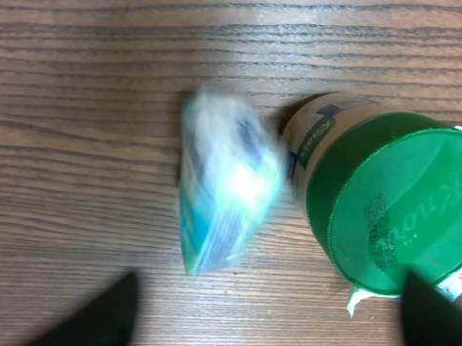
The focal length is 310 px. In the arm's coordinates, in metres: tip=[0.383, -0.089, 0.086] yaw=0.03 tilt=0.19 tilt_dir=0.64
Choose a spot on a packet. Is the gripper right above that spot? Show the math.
Packet: at (232, 178)
Going straight down, the gripper lands at: (241, 212)
Error right in the picture ≈ -0.004 m
Error up in the picture ≈ 0.016 m
Picture right, in the arm's axes = (cos(yaw), sin(yaw)) = (cos(0.03), sin(0.03)) = (1.000, 0.030)
Picture up, in the arm's axes = (-sin(yaw), cos(yaw)) = (-0.030, 1.000)
Move = error right × picture right + error up × picture up = -0.004 × (1.000, 0.030) + 0.016 × (-0.030, 1.000) = (-0.004, 0.016) m
Target = tip + move = (0.383, -0.089) + (-0.004, 0.016) = (0.379, -0.073) m
Length of the move = √((-0.004)² + 0.016²) = 0.016 m
Lined up (within 0.02 m)? 0.016 < 0.02, so yes
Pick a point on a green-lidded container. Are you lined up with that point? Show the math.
Green-lidded container: at (397, 177)
Going straight down, the gripper lands at: (241, 212)
Error right in the picture ≈ 0.046 m
Error up in the picture ≈ 0.030 m
Picture right, in the arm's axes = (cos(yaw), sin(yaw)) = (cos(0.03), sin(0.03)) = (1.000, 0.030)
Picture up, in the arm's axes = (-sin(yaw), cos(yaw)) = (-0.030, 1.000)
Move = error right × picture right + error up × picture up = 0.046 × (1.000, 0.030) + 0.030 × (-0.030, 1.000) = (0.045, 0.031) m
Target = tip + move = (0.383, -0.089) + (0.045, 0.031) = (0.428, -0.058) m
Length of the move = √(0.045² + 0.031²) = 0.055 m
Lined up (within 0.02 m)? 0.055 ≥ 0.02, so no
